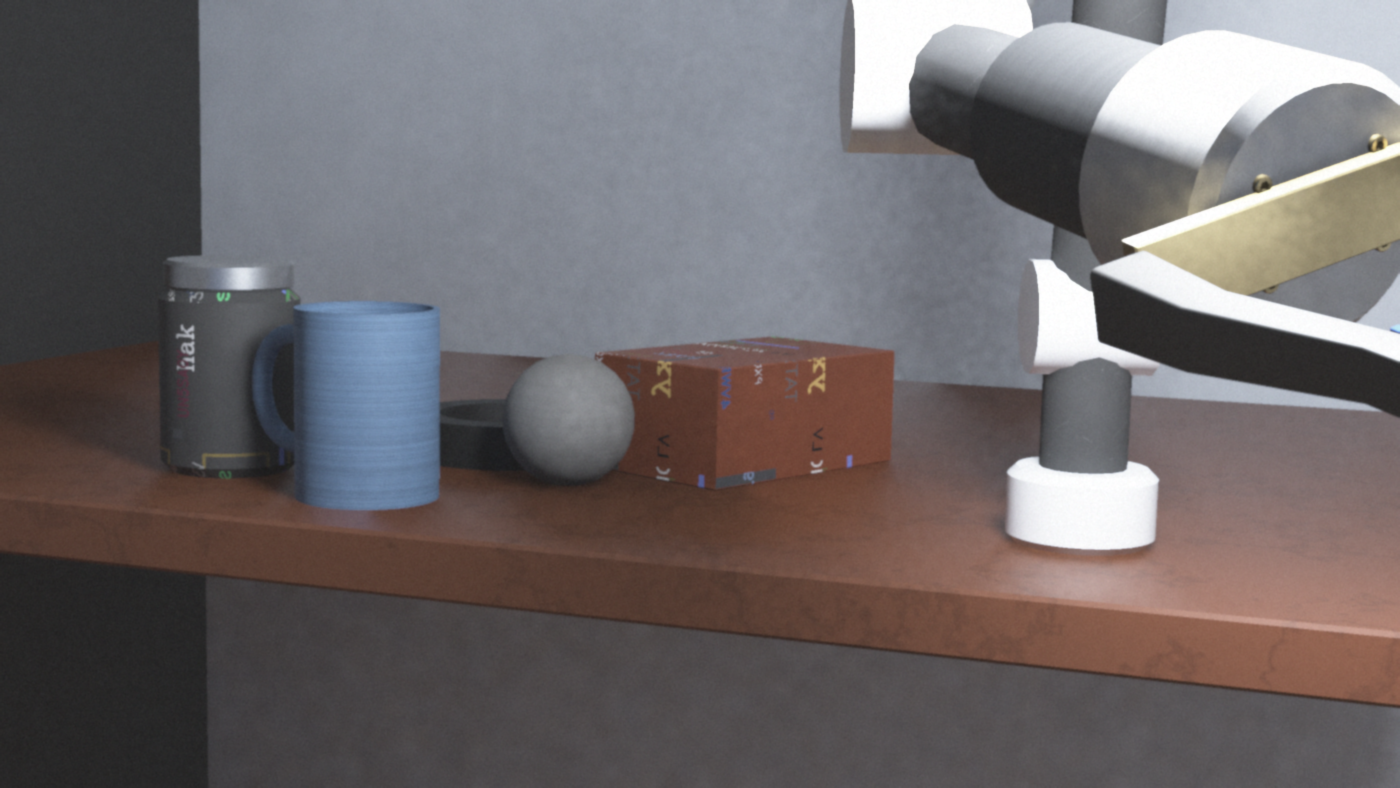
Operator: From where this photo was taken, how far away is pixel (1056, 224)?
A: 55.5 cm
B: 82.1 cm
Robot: A: 55.5 cm
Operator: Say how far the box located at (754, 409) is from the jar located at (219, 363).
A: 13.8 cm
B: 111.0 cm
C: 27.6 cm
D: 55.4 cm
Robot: C: 27.6 cm
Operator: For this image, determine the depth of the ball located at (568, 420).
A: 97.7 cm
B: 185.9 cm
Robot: A: 97.7 cm
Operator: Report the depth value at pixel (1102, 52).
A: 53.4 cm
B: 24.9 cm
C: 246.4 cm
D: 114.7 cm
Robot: A: 53.4 cm
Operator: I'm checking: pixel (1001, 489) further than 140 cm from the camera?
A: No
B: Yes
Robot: A: No
